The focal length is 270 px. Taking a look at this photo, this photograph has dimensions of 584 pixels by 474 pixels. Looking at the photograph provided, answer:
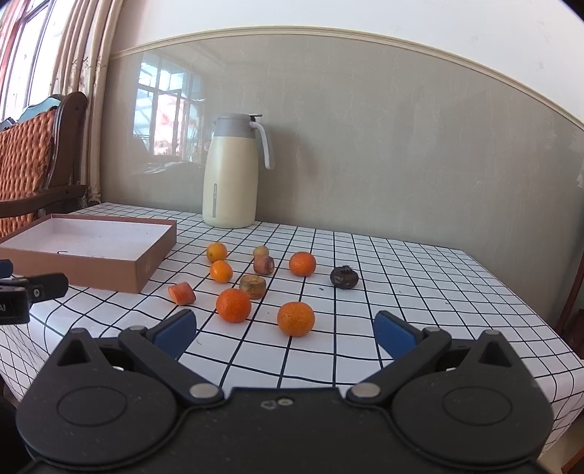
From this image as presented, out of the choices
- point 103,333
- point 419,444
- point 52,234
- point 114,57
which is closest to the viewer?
point 419,444

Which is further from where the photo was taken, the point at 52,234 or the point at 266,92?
the point at 266,92

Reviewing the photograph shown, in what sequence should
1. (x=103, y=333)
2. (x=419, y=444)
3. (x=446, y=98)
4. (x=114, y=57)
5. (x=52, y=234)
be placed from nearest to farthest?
(x=419, y=444)
(x=103, y=333)
(x=52, y=234)
(x=446, y=98)
(x=114, y=57)

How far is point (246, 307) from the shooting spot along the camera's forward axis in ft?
0.96

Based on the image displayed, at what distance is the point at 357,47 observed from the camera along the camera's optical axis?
0.61 metres

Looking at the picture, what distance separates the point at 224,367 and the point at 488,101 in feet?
2.96

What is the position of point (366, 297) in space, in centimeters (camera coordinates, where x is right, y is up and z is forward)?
(11.0, -8.8, 38.9)

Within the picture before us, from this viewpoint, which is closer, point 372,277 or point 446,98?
point 372,277

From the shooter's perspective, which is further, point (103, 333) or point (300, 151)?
point (300, 151)

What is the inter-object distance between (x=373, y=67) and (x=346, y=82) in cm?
9.2

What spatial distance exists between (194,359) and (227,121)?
1.738ft

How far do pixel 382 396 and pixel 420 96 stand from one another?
2.570 feet

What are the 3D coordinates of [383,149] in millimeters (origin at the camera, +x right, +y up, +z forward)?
(243, 234, 678)

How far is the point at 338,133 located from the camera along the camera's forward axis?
2.250 feet

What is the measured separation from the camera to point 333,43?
61.8cm

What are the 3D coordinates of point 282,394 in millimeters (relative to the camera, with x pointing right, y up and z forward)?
(-2, -36, 55)

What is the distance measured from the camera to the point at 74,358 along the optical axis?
6.1 cm

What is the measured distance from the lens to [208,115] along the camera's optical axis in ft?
2.37

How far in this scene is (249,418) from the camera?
4.7 centimetres

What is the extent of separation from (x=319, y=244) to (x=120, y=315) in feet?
1.41

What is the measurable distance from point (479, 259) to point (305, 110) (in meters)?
0.67

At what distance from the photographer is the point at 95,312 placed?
0.26 meters

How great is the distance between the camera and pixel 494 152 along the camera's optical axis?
619mm
